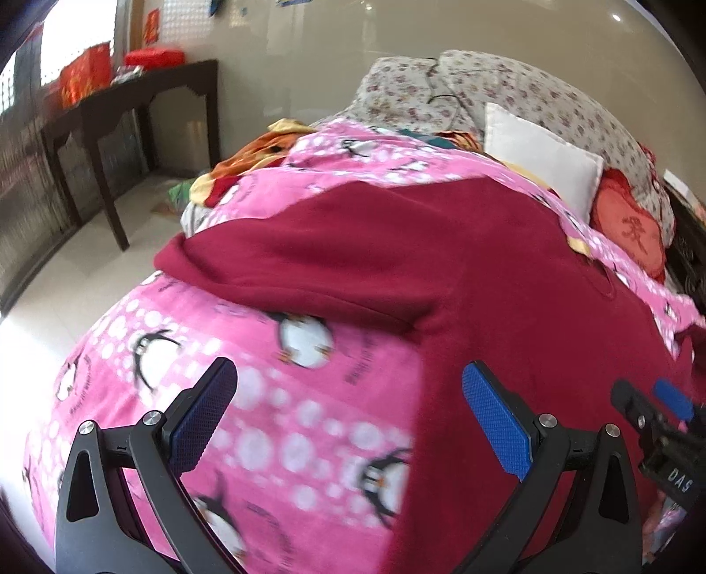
- What distance separates the pink penguin blanket at (165, 360) from the camera (cm)? Just the number.
= 15.1
- How far is the spot at pixel (469, 142) from me, looking through this camera (cm)? Just the number.
= 59.1
- What is the distance between the camera and the spot at pixel (352, 475) (cm)? Just the number.
= 12.6
